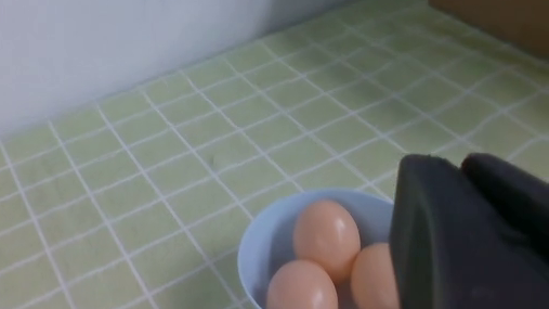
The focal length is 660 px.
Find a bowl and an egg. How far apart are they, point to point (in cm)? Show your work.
Bowl: at (265, 249), depth ≈ 43.3 cm
Egg: at (326, 231), depth ≈ 42.7 cm
Offset across the image ≈ 4.1 cm
Depth offset = 43.3 - 42.7 = 0.6 cm
Total distance = sqrt(offset across the image^2 + depth offset^2) = sqrt(4.1^2 + 0.6^2) = 4.1 cm
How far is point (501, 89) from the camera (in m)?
0.613
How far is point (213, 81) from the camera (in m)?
0.690
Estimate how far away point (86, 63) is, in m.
0.656
